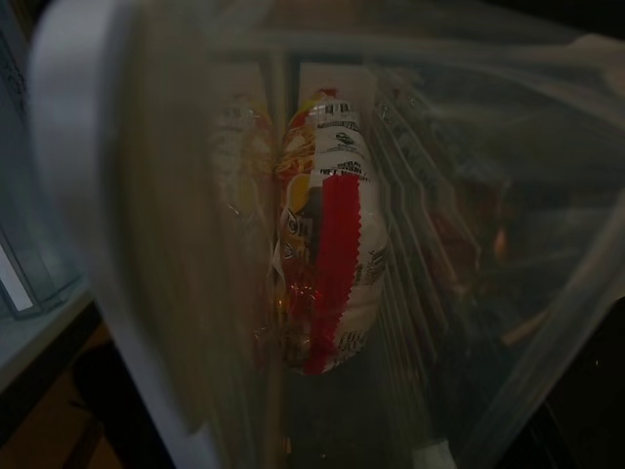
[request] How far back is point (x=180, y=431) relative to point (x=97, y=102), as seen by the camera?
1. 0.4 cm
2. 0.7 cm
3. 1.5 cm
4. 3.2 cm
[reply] 4.
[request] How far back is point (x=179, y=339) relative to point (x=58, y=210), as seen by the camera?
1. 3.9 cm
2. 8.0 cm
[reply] 1.
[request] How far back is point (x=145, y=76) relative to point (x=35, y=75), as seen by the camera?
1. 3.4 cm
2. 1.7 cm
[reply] 1.
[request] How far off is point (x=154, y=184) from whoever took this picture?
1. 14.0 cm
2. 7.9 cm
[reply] 2.
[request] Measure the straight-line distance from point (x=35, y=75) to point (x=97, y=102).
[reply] 1.2 cm
